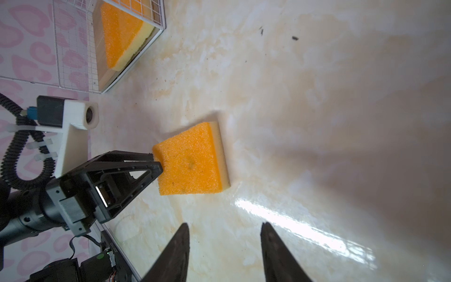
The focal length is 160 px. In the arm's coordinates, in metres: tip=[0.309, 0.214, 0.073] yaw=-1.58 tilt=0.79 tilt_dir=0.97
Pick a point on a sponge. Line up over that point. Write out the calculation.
Sponge: pixel (190, 155)
Going straight down, the gripper lands at: (268, 197)
Offset right in the picture ~ -0.086 m
Offset up in the picture ~ 0.030 m
Picture right, in the arm's axes = (cos(yaw), sin(yaw)) = (cos(-1.58), sin(-1.58)) = (-0.009, -1.000)
Picture up, in the arm's axes = (-sin(yaw), cos(yaw)) = (1.000, -0.009)
Move = offset right * picture right + offset up * picture up = -0.086 * (-0.009, -1.000) + 0.030 * (1.000, -0.009) = (0.031, 0.086) m
New position = tip + move = (0.309, 0.214) + (0.031, 0.086) = (0.340, 0.300) m
Length of the move = sqrt(0.031**2 + 0.086**2) = 0.091 m
Lined up before moving (within 0.02 m)? 0.091 >= 0.02, so no
